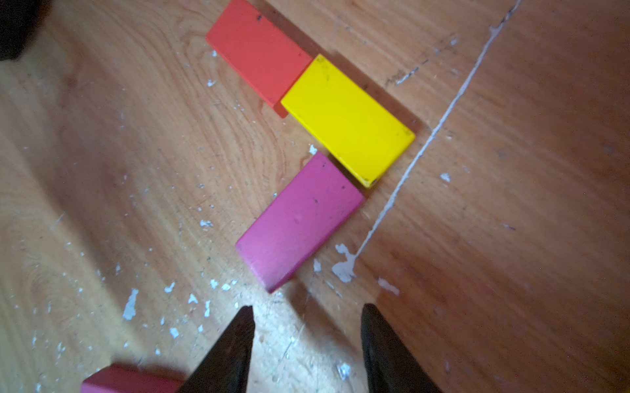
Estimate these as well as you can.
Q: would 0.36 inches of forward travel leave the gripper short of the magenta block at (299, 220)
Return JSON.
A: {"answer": true}
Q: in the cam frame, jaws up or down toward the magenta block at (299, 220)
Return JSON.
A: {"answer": "up"}
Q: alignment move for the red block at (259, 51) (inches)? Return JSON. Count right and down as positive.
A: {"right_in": -1.1, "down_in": -3.9}
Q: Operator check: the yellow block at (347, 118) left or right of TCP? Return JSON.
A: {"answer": "right"}
